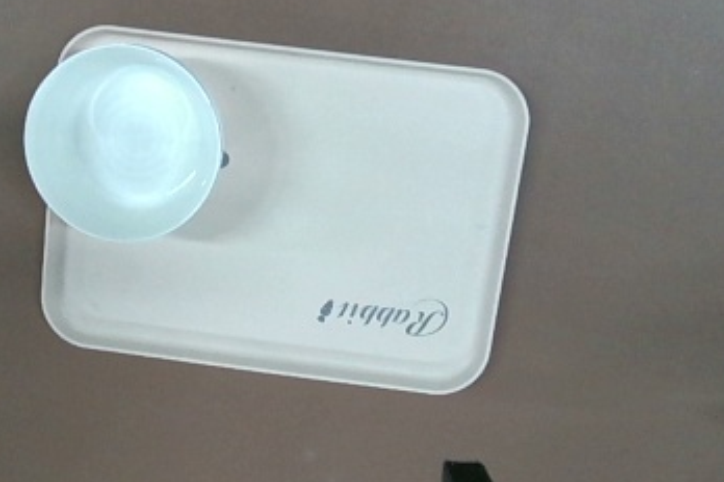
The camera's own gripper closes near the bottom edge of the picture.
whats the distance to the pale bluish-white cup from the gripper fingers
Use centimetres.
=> 37.8 cm
